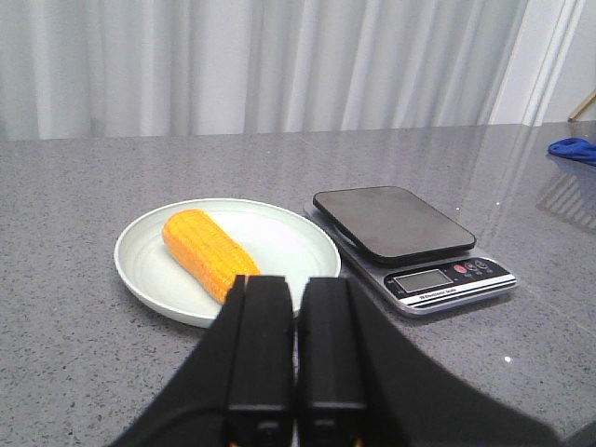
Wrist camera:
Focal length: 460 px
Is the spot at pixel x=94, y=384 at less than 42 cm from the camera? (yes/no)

Yes

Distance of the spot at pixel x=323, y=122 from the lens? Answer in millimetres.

913 mm

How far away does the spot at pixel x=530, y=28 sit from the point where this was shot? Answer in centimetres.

104.4 cm

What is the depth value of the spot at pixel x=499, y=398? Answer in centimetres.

32.8 cm

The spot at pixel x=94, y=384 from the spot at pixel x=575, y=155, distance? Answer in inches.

37.3 in

